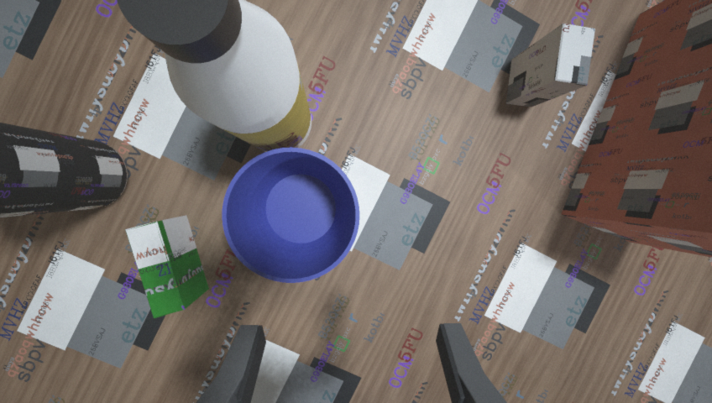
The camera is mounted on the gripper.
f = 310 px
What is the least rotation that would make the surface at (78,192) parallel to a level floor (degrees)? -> Around 90 deg.
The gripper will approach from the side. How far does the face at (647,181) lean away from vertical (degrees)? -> Around 0 deg.
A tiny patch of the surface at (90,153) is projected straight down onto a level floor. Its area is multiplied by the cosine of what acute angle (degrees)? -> Around 90 deg.
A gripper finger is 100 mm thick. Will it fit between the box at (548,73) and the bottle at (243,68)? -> Yes.
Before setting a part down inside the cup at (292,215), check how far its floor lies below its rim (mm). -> Around 60 mm.
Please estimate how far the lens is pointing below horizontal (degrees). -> Around 84 deg.
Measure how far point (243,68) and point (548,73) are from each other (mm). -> Around 211 mm.
